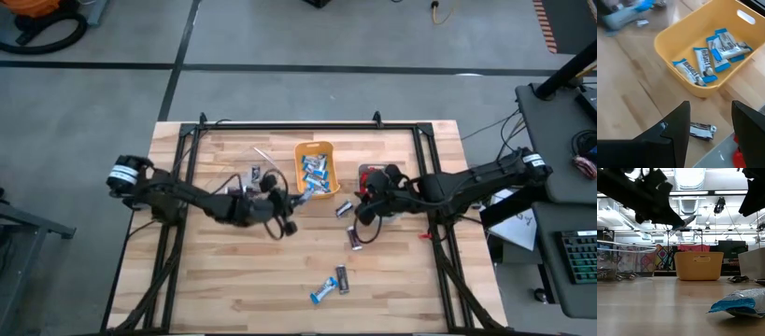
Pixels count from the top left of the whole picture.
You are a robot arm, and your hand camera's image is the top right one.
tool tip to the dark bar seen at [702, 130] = 0.165 meters.
